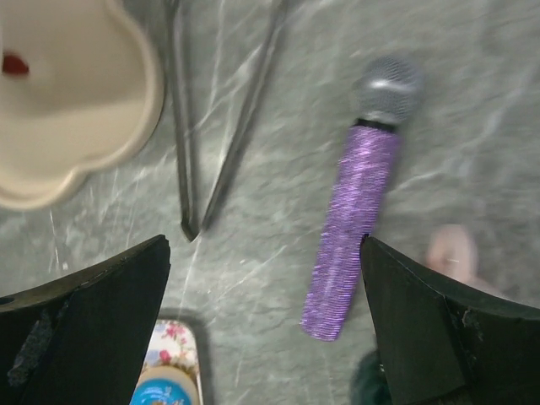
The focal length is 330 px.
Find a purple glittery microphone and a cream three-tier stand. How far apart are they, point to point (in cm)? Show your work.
Purple glittery microphone: pixel (354, 219), depth ≈ 27.1 cm
Cream three-tier stand: pixel (68, 110), depth ≈ 33.8 cm
Offset across the image ≈ 29.8 cm
Depth offset = 33.8 − 27.1 = 6.7 cm
Straight-line distance = √(offset across the image² + depth offset²) = √(29.8² + 6.7²) = 30.5 cm
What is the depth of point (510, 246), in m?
0.284
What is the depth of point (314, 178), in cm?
30.8
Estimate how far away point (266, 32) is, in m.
0.303
